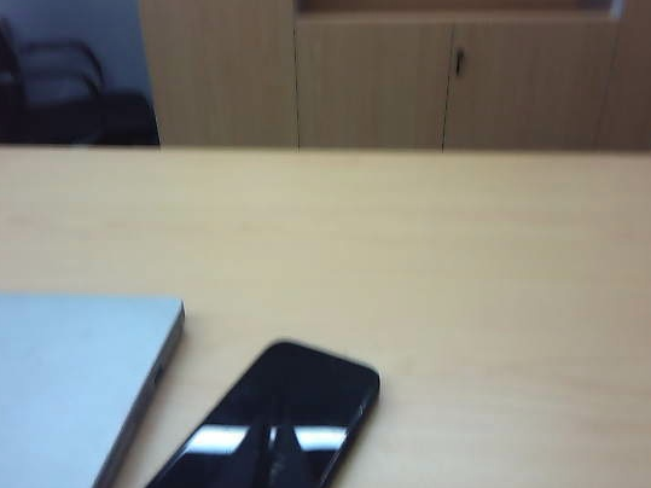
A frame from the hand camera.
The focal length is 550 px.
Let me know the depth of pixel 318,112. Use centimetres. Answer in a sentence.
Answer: The estimated depth of pixel 318,112 from the camera is 191.3 centimeters.
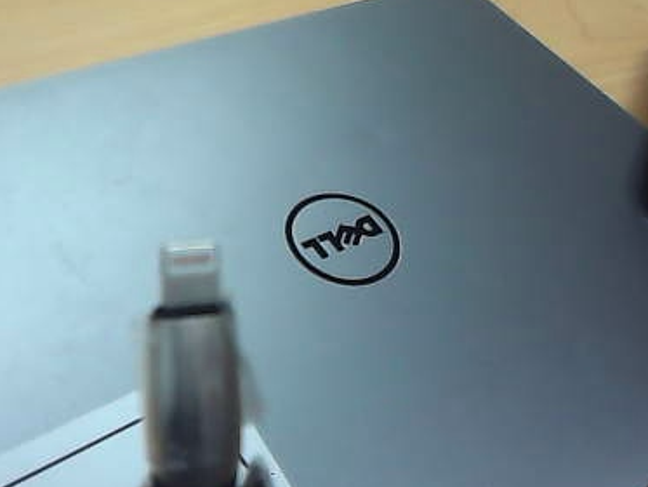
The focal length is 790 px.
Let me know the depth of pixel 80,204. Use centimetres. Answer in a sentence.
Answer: The estimated depth of pixel 80,204 from the camera is 25.6 centimeters.
